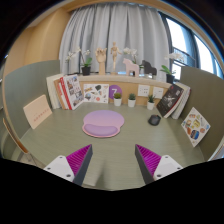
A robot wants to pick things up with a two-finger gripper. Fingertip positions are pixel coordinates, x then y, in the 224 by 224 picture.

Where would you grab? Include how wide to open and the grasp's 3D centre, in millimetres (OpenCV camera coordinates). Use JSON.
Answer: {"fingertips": [[147, 119], [161, 122]], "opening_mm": 86, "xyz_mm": [245, 55, 468]}

